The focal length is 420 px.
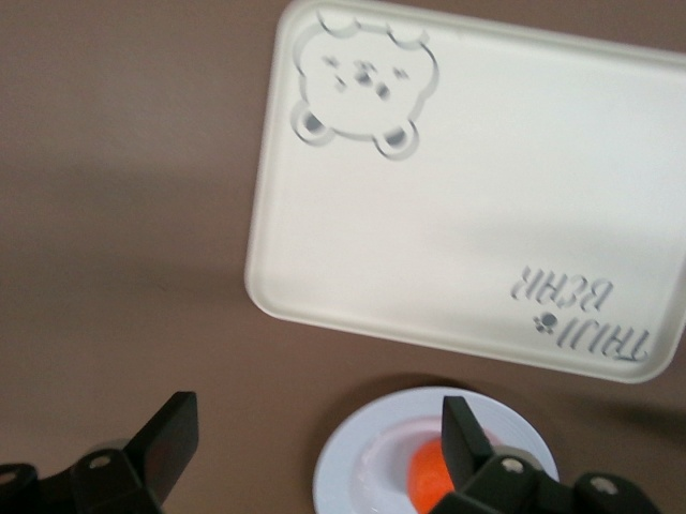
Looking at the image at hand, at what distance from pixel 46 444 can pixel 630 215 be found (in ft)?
1.99

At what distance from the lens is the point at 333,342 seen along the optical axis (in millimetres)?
388

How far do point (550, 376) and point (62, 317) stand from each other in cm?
46.8

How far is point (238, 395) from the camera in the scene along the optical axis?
406 mm

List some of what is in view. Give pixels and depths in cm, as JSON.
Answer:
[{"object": "orange", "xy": [428, 475], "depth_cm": 35.5}, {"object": "plate", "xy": [354, 462], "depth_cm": 38.5}]

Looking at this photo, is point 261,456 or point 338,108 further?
point 261,456

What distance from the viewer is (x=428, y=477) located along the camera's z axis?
355 millimetres

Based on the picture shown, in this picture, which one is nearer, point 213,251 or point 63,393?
point 213,251

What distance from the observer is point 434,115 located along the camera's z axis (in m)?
0.34

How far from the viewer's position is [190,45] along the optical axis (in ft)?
1.13

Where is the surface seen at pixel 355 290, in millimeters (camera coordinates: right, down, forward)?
(8, 26, 373)

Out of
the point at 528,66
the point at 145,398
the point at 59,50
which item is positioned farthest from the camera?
the point at 145,398

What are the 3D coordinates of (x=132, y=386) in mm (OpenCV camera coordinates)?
(-213, 124, 411)

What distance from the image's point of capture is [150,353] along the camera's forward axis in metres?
0.40

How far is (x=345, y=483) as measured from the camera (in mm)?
389

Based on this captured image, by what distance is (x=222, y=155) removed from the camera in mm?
360

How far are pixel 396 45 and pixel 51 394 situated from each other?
0.47 meters

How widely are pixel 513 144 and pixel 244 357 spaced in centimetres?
30.7
